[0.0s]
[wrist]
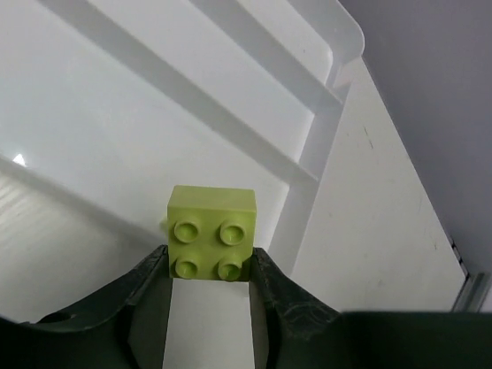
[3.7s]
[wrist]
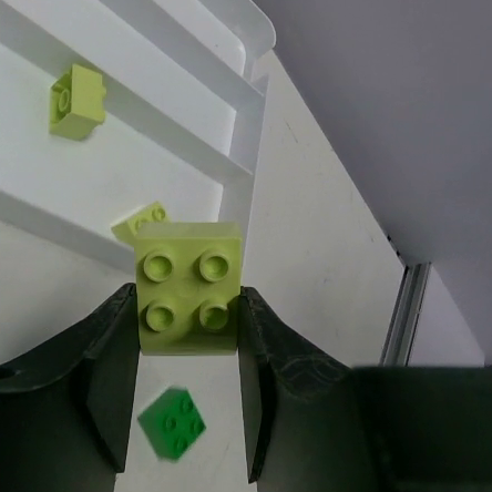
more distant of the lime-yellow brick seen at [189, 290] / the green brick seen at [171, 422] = green brick
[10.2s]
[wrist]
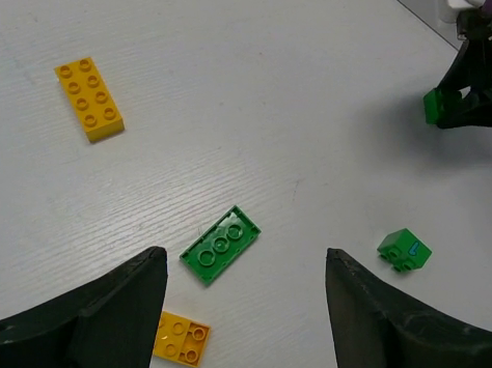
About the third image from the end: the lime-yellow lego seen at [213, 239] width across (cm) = 3.2
